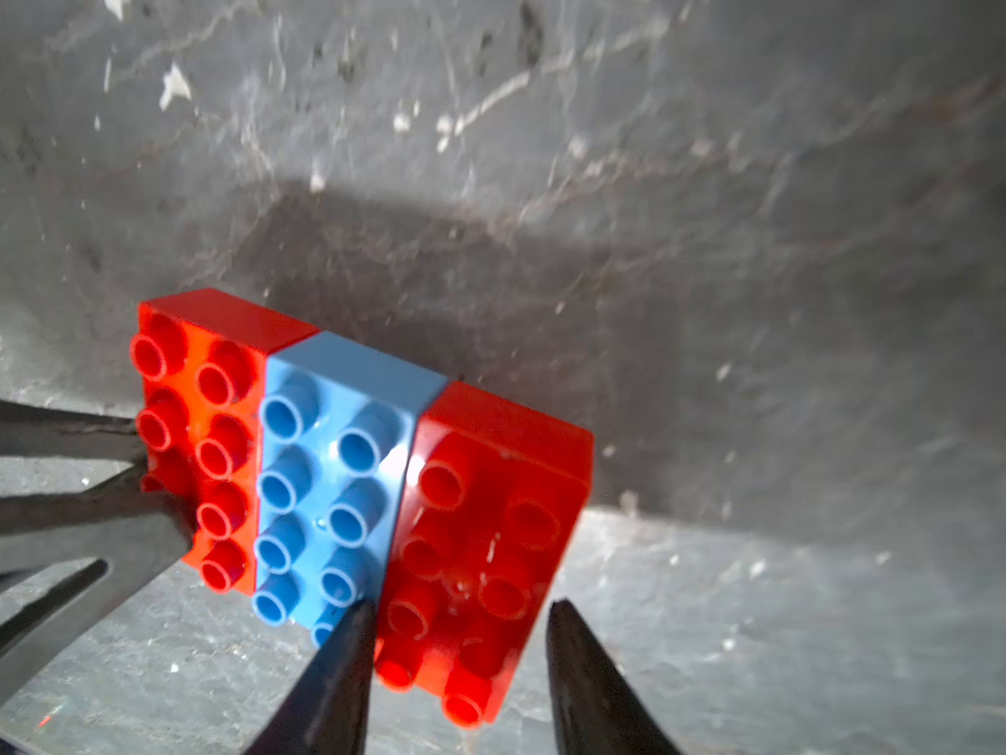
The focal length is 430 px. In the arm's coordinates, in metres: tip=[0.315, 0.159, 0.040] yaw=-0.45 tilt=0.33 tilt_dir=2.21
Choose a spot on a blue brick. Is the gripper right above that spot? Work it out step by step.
Blue brick: at (333, 470)
Going straight down, the gripper lands at: (470, 619)
Offset right in the picture ≈ -0.027 m
Offset up in the picture ≈ 0.035 m
Picture right, in the arm's axes = (cos(yaw), sin(yaw)) = (cos(-0.45), sin(-0.45)) = (0.900, -0.435)
Picture up, in the arm's axes = (-sin(yaw), cos(yaw)) = (0.435, 0.900)
Move = offset right × picture right + offset up × picture up = -0.027 × (0.900, -0.435) + 0.035 × (0.435, 0.900) = (-0.009, 0.043) m
Goal = tip + move = (0.315, 0.159) + (-0.009, 0.043) = (0.306, 0.202) m
Distance to move = √((-0.009)² + 0.043²) = 0.044 m
Lined up (within 0.02 m)? 0.044 ≥ 0.02, so no
